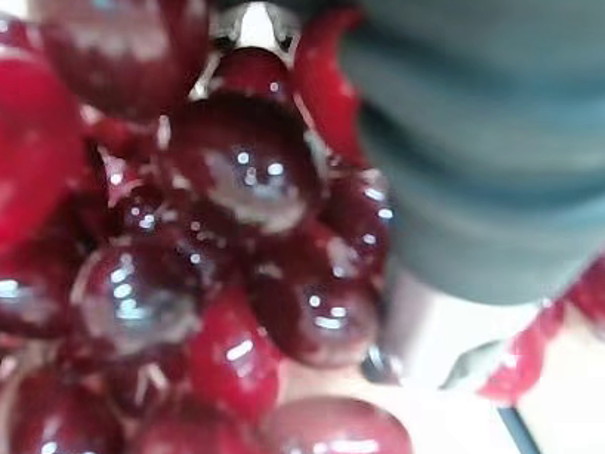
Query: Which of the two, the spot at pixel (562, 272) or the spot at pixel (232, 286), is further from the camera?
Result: the spot at pixel (232, 286)
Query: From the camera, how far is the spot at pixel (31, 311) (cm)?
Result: 7.7 centimetres
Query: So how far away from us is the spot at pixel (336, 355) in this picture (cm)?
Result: 8.3 centimetres
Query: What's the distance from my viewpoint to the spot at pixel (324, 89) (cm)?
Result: 8.4 centimetres
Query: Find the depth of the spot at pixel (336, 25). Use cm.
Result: 7.6 centimetres
